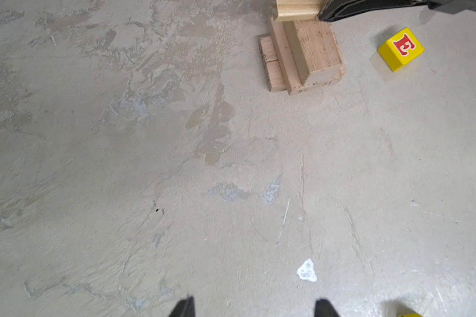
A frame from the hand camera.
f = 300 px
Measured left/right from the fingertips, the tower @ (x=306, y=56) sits 4.5cm right.
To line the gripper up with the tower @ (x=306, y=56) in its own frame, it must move 2.2cm up.
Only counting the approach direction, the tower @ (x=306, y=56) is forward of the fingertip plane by 17.6cm.
